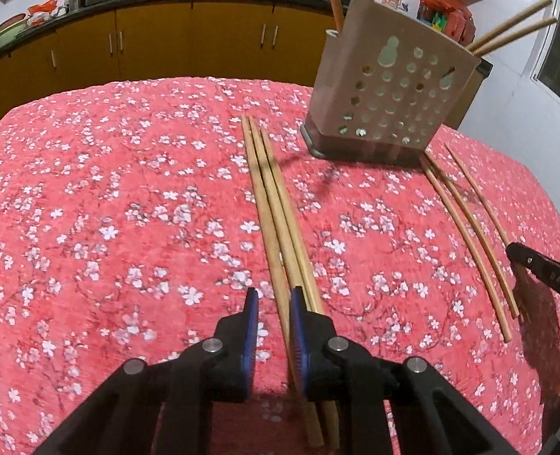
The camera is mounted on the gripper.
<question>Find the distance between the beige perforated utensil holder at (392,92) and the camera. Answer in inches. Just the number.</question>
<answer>6.8</answer>
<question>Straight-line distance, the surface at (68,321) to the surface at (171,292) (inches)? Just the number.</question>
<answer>2.6</answer>
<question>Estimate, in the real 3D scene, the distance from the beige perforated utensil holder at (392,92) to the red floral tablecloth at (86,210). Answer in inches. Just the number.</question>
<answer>9.7</answer>
